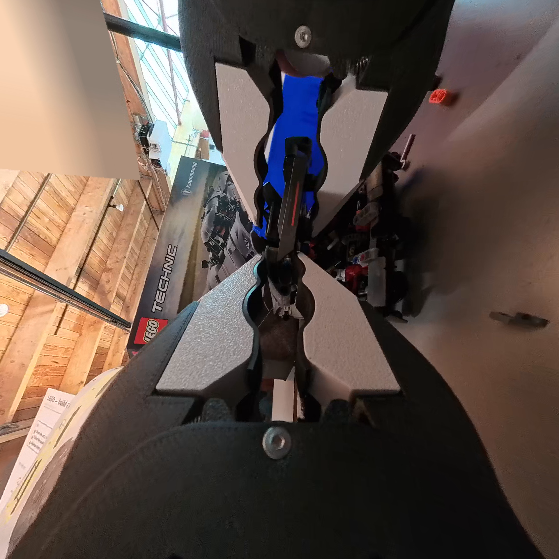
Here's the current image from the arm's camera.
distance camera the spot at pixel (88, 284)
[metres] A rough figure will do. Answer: 3.89m
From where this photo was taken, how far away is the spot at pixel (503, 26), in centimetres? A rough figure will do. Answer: 13cm
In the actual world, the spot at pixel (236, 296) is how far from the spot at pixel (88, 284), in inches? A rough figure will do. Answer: 194in
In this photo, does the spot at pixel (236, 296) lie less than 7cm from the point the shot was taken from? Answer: no
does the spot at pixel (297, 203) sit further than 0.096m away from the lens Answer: yes
